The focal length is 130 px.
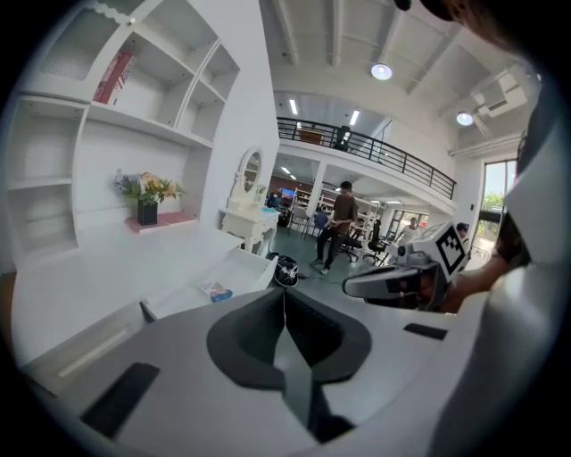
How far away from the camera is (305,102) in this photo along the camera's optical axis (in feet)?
13.276

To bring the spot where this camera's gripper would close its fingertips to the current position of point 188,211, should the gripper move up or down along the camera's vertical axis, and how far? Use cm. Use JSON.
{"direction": "up", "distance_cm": 15.1}

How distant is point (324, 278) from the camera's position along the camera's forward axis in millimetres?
2029

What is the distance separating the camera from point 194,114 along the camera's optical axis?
0.674 m

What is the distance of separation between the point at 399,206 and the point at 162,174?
8.025m

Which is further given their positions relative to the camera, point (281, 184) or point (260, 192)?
point (281, 184)

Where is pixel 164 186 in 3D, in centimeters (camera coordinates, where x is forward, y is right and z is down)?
(48.1, -53.8, -17.9)

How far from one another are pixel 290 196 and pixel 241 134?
425.5 cm

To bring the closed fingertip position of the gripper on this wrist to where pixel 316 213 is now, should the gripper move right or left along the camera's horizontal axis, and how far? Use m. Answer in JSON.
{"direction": "right", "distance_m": 1.059}

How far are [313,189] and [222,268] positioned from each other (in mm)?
3924

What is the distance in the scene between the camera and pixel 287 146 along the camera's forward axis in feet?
13.254

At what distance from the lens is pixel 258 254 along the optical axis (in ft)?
6.832

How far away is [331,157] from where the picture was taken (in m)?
3.870

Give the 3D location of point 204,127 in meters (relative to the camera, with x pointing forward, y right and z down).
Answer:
(0.701, -0.521, -0.655)

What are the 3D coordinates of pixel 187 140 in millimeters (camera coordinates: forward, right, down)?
(609, -555, -496)

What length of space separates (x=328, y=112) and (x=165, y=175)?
6053mm

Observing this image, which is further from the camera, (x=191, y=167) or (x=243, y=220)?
(x=243, y=220)

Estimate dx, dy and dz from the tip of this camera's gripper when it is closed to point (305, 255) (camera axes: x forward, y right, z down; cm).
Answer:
(259.8, 45.1, 57.0)

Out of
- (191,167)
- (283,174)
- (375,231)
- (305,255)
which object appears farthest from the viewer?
(283,174)

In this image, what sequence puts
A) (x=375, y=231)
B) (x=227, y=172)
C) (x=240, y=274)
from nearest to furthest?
(x=240, y=274) → (x=227, y=172) → (x=375, y=231)

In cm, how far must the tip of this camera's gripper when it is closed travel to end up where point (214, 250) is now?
60.5

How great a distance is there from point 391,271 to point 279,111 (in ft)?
21.230

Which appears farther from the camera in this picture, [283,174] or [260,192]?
[283,174]

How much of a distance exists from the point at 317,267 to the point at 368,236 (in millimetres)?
2549

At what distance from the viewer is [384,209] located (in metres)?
5.784

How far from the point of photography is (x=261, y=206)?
2.230m

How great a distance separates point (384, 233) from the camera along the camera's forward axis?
5954 millimetres
